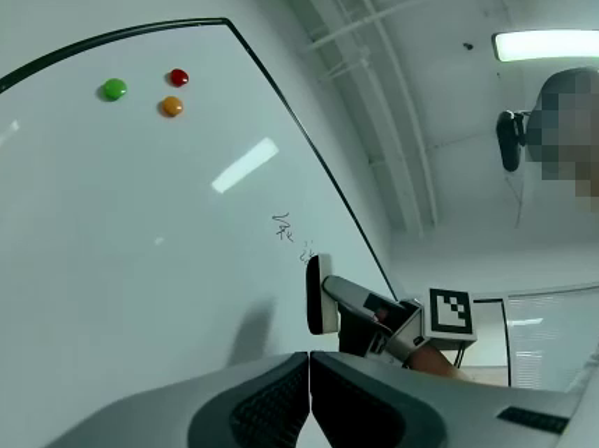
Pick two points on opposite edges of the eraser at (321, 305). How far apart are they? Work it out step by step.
True size ≈ 10.6 cm
Endpoints: (317, 256), (324, 334)
Size in pixels = √((324 − 317)² + (334 − 256)²) = 78 px
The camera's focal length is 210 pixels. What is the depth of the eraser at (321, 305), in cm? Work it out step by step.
Depth = focal length × true size / size in pixels = 210 × 10.6 / 78 = 28.5 cm
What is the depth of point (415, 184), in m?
2.276
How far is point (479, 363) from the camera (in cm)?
143.4
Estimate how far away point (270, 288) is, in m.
0.339
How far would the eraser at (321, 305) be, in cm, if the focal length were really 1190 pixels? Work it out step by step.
Depth = focal length × true size / size in pixels = 1190 × 10.6 / 78 = 161.7 cm
